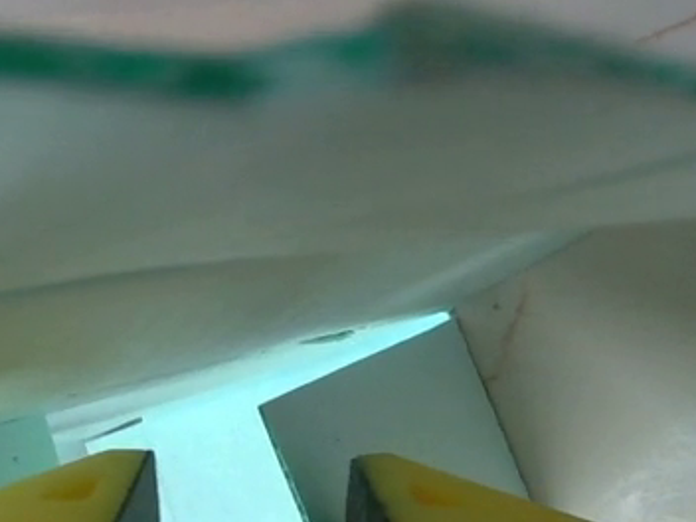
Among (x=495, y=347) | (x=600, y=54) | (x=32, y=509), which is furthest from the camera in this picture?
(x=495, y=347)

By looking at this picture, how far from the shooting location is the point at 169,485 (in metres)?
0.239

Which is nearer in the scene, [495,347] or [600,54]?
[600,54]

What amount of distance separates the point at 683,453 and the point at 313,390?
0.154 ft

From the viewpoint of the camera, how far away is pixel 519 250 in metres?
0.108

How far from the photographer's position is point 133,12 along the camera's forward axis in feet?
0.618

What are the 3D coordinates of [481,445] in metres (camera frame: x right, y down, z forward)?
(0.020, 0.028, 0.123)

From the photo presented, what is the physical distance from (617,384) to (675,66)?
0.042m

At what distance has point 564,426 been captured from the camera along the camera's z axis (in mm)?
118

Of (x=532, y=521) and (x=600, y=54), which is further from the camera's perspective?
(x=600, y=54)

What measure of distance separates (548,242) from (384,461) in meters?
0.039

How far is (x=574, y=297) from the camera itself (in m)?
0.112

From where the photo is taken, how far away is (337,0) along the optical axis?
132 millimetres

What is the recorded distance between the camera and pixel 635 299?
105mm

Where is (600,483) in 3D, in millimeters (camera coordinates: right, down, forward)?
(35, 31, 116)

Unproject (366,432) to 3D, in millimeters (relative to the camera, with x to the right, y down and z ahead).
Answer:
(2, 24, 111)

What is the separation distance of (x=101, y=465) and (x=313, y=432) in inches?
1.26

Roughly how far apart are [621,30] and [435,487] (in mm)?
58

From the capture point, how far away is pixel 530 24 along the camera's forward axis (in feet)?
0.345

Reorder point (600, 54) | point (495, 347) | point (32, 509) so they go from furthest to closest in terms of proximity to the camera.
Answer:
1. point (495, 347)
2. point (600, 54)
3. point (32, 509)

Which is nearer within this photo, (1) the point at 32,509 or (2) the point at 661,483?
(1) the point at 32,509

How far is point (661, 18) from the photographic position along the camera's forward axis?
9.3 cm
